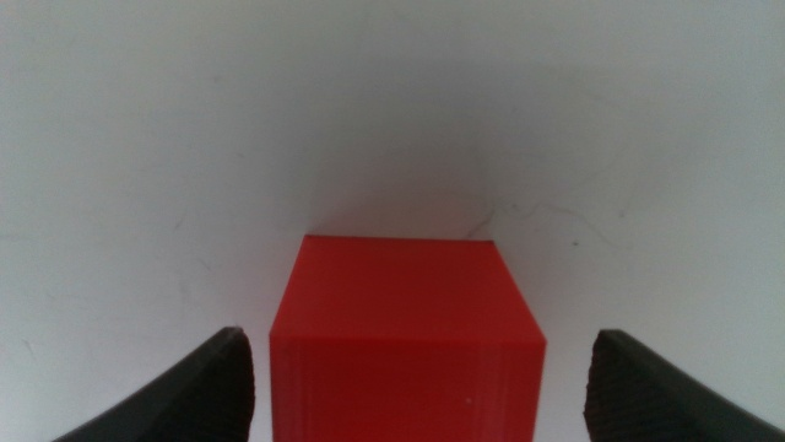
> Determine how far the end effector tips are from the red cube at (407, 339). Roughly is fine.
Roughly 0.02m.
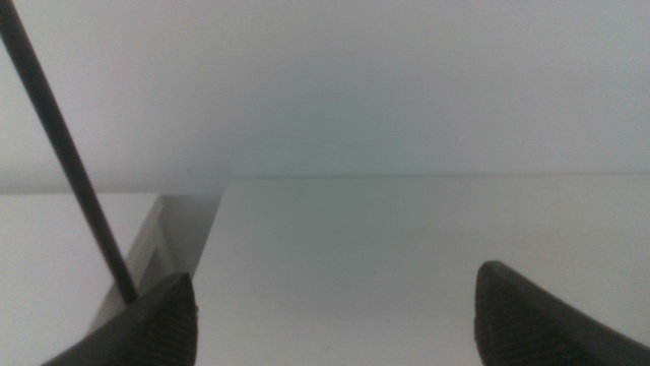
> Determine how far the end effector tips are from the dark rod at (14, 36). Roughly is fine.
Roughly 0.37m.
